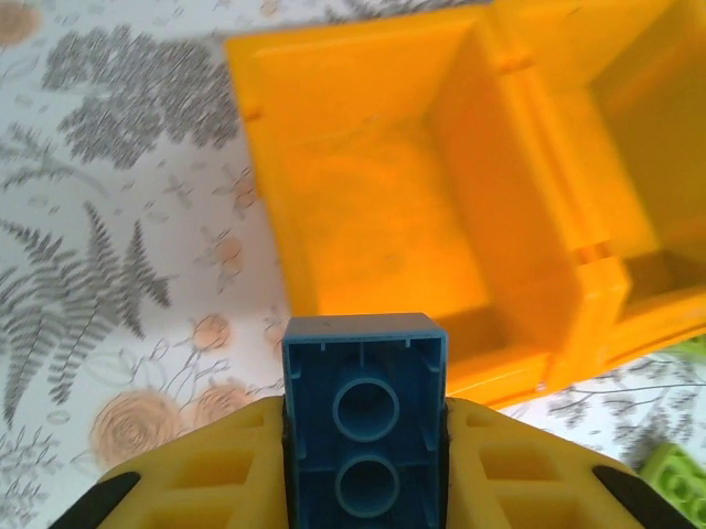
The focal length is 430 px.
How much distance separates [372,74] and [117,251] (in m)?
0.157

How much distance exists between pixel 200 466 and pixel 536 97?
0.615 feet

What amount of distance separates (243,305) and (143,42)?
0.552 feet

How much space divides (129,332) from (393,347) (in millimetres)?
173

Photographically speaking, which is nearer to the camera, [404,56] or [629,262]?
[404,56]

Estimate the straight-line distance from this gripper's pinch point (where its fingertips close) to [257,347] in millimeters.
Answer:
137

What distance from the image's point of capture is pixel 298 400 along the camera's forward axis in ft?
0.281

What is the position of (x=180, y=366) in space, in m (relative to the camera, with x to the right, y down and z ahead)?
(-0.088, 0.050, 0.213)

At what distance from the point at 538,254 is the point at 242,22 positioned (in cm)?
22.2

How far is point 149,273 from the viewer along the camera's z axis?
0.221m

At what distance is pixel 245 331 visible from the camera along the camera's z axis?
0.221 meters

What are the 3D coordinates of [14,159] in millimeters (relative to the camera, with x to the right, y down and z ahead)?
(-180, -56, 224)

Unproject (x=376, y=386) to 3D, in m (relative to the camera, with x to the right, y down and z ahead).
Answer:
(0.004, 0.026, 0.092)

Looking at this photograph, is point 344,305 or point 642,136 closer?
point 344,305

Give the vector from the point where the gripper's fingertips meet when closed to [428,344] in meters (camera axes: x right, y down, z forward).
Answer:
(0.013, -0.018, -0.006)

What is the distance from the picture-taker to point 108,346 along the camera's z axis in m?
0.210

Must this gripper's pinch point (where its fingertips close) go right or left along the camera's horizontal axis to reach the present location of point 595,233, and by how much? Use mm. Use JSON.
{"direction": "right", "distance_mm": 95}

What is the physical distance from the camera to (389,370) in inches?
3.56

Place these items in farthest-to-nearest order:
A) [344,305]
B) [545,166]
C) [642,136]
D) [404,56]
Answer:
[642,136] > [344,305] > [404,56] > [545,166]

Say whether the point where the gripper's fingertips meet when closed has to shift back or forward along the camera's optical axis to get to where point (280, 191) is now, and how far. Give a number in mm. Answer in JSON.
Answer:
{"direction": "forward", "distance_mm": 66}

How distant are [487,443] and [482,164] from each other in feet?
0.552

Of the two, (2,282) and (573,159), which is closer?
(573,159)

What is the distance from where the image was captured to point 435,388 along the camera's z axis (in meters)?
0.085

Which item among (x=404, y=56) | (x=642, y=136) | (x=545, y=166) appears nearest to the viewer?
(x=545, y=166)

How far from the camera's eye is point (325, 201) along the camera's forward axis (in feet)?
0.789

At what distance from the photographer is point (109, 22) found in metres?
0.250

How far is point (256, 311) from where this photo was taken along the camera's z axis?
224 mm
